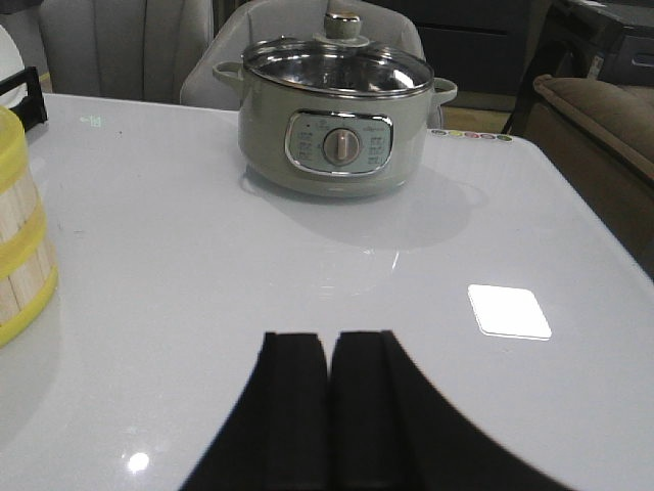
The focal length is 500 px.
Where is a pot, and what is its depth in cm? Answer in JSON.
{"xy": [334, 112], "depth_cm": 54.0}
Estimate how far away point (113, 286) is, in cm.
45.3
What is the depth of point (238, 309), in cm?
44.2
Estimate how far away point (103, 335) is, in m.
0.40
